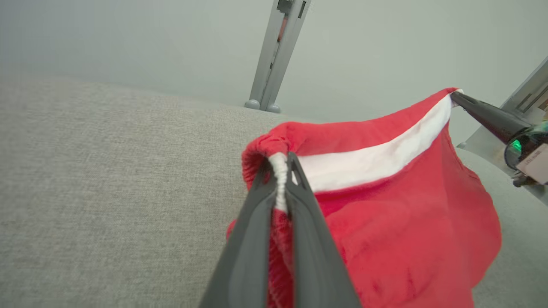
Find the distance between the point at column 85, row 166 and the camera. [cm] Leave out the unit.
13.6
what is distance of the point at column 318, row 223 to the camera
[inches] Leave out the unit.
2.6
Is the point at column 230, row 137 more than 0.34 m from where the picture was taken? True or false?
False
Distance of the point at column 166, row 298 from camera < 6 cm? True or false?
False
